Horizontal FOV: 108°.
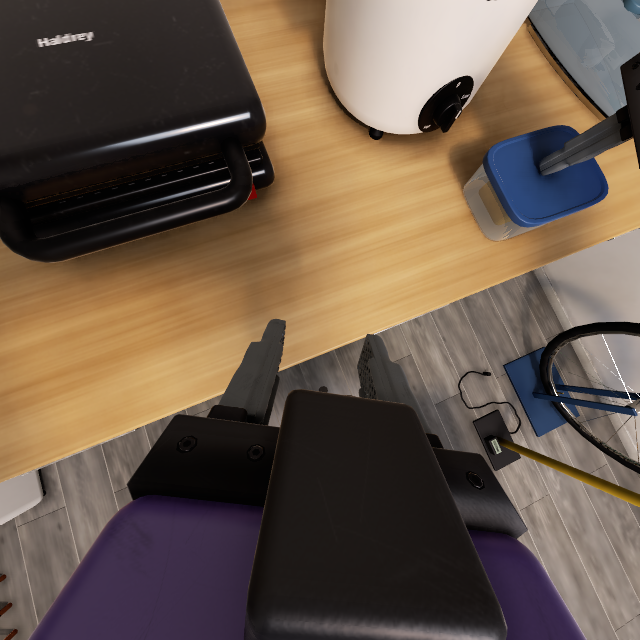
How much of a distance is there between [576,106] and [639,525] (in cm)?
204.9

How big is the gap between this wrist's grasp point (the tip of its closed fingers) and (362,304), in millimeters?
177

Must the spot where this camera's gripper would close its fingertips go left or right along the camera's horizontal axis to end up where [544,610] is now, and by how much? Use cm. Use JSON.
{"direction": "right", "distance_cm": 4.0}

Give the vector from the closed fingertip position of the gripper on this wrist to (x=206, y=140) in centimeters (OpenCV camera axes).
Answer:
(-11.2, -19.1, 6.8)

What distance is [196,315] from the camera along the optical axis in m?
0.300

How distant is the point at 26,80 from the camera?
200 mm

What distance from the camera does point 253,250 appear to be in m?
0.319

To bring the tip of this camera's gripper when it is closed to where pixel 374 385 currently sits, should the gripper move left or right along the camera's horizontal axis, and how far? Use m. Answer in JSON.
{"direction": "right", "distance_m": 0.024}

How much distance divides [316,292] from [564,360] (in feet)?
5.667

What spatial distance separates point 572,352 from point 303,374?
1534mm

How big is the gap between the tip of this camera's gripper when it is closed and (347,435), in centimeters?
11.2

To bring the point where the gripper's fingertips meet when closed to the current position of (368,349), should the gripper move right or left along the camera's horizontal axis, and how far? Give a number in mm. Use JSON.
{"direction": "right", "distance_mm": 27}

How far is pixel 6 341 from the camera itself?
10.87 inches

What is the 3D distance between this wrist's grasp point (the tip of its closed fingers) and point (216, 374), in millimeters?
195

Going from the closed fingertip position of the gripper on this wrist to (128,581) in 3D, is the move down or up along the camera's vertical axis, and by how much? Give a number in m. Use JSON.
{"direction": "down", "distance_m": 0.027}

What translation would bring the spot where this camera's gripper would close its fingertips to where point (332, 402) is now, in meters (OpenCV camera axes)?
(0.001, 0.002, -0.105)

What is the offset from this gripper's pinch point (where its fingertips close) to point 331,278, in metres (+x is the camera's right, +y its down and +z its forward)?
(0.014, -0.074, 0.165)

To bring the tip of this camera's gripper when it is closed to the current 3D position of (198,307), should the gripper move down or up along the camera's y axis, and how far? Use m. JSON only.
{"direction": "up", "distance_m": 0.033}

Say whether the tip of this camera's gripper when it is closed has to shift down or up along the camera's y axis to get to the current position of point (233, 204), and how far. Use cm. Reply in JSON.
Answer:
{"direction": "up", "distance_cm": 13.2}

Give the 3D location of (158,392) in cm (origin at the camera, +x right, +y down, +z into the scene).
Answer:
(-19.6, 8.8, 28.2)
